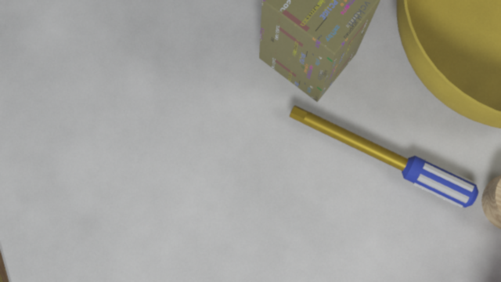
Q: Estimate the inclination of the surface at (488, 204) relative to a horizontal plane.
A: ~90 deg
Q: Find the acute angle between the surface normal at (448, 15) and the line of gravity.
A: ~0 deg
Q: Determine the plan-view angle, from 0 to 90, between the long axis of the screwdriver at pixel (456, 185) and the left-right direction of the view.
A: ~26 deg
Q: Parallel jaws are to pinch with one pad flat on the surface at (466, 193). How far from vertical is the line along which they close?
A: ~7 deg
